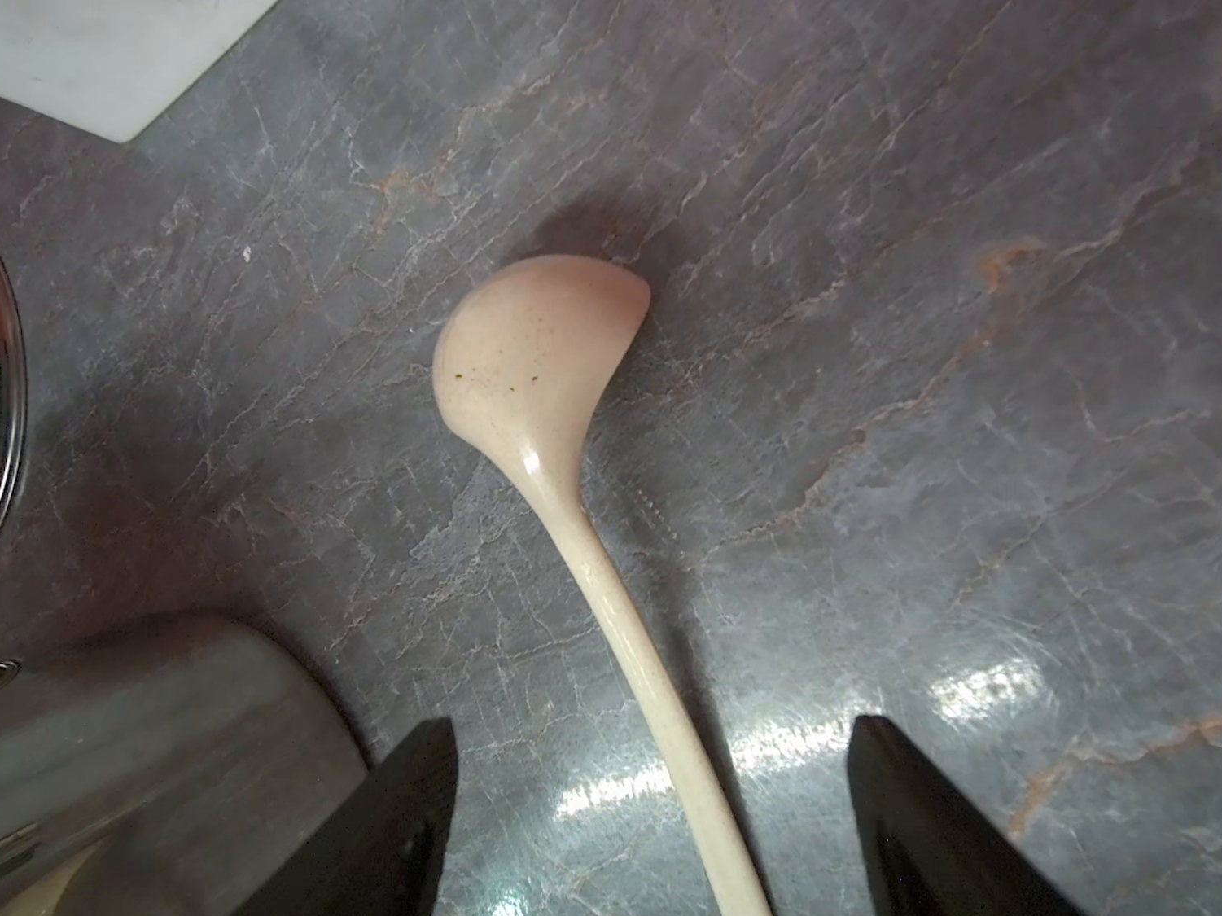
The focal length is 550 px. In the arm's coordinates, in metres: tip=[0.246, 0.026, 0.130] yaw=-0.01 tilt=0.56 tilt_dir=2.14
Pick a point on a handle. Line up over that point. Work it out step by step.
Handle: at (728, 861)
Going straight down, the gripper lands at: (751, 581)
Error right in the picture ≈ -0.006 m
Error up in the picture ≈ -0.098 m
Picture right, in the arm's axes = (cos(yaw), sin(yaw)) = (cos(-0.01), sin(-0.01)) = (1.000, -0.010)
Picture up, in the arm's axes = (-sin(yaw), cos(yaw)) = (0.010, 1.000)
Move = error right × picture right + error up × picture up = -0.006 × (1.000, -0.010) + (-0.098) × (0.010, 1.000) = (-0.007, -0.098) m
New position = tip + move = (0.246, 0.026) + (-0.007, -0.098) = (0.239, -0.072) m
Distance to move = √((-0.007)² + (-0.098)²) = 0.098 m
Lined up already (within 0.02 m)? 0.098 ≥ 0.02, so no
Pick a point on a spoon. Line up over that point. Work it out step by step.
Spoon: at (537, 335)
Going straight down, the gripper lands at: (751, 581)
Error right in the picture ≈ -0.059 m
Error up in the picture ≈ 0.080 m
Picture right, in the arm's axes = (cos(yaw), sin(yaw)) = (cos(-0.01), sin(-0.01)) = (1.000, -0.010)
Picture up, in the arm's axes = (-sin(yaw), cos(yaw)) = (0.010, 1.000)
Move = error right × picture right + error up × picture up = -0.059 × (1.000, -0.010) + 0.080 × (0.010, 1.000) = (-0.058, 0.081) m
New position = tip + move = (0.246, 0.026) + (-0.058, 0.081) = (0.188, 0.107) m
Distance to move = √((-0.058)² + 0.081²) = 0.100 m
Lined up already (within 0.02 m)? 0.100 ≥ 0.02, so no
